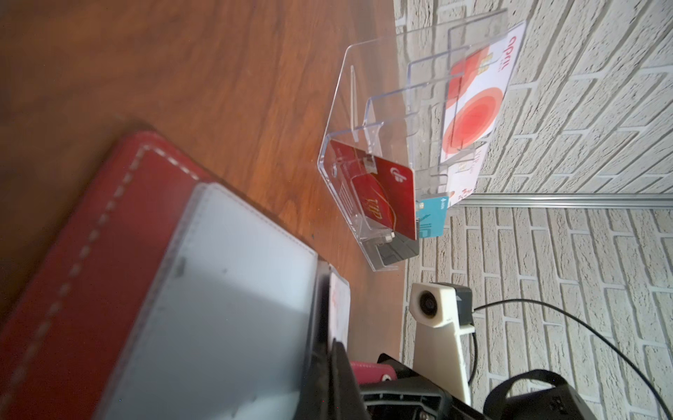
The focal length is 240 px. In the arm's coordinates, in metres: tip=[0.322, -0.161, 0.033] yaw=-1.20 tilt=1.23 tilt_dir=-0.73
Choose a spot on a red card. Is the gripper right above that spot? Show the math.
Red card: at (379, 196)
Where the gripper would land: (301, 348)
Offset right in the image ≈ 0.071 m
Offset up in the image ≈ 0.062 m
Image right, in the arm's axes = (cos(yaw), sin(yaw)) = (cos(-1.20), sin(-1.20)) = (0.362, -0.932)
Image up, in the arm's axes = (-sin(yaw), cos(yaw)) = (0.932, 0.362)
Move = offset right × image right + offset up × image up = 0.071 × (0.362, -0.932) + 0.062 × (0.932, 0.362) = (0.083, -0.044) m
Target = tip + move = (0.322, -0.161) + (0.083, -0.044) = (0.405, -0.205) m
Length of the move = √(0.083² + (-0.044)²) = 0.094 m
Lined up (within 0.02 m)? 0.094 ≥ 0.02, so no
